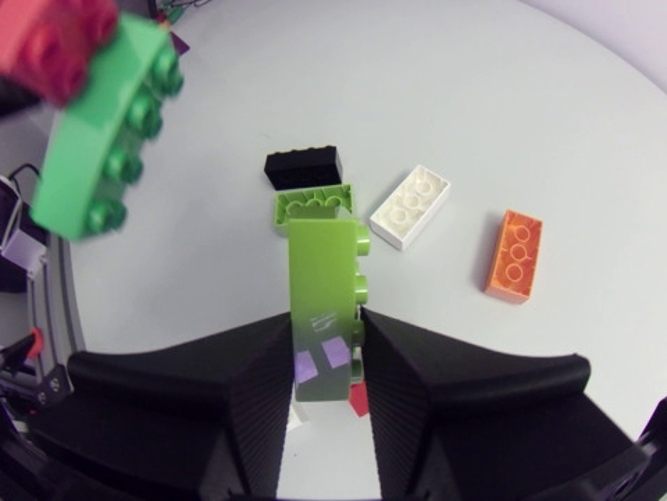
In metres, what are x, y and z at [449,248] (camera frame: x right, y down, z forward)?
(0.089, -0.001, 0.232)

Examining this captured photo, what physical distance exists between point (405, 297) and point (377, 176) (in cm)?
11.0

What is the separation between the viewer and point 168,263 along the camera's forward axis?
0.929ft

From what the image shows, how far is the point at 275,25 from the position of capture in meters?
0.449

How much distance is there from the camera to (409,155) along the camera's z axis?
274mm

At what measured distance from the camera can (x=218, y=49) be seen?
1.500ft

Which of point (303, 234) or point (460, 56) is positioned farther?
point (460, 56)

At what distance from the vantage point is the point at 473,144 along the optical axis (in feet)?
0.870

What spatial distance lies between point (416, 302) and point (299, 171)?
144mm

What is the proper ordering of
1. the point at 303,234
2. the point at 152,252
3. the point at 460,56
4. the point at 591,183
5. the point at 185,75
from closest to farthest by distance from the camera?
the point at 303,234
the point at 591,183
the point at 152,252
the point at 460,56
the point at 185,75

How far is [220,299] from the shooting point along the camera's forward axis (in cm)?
25.6

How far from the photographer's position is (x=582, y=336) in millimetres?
179

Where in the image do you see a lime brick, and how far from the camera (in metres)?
[323,272], 0.106 metres

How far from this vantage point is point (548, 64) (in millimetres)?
293

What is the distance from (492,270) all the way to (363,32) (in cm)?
38.3

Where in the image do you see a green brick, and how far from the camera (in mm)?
(110,132), 59 mm

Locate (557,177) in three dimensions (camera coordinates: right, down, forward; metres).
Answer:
(0.207, -0.064, 0.233)

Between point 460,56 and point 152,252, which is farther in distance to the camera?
point 460,56

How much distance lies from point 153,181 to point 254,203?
0.533ft

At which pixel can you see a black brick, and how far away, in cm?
(306,166), 25.4 cm
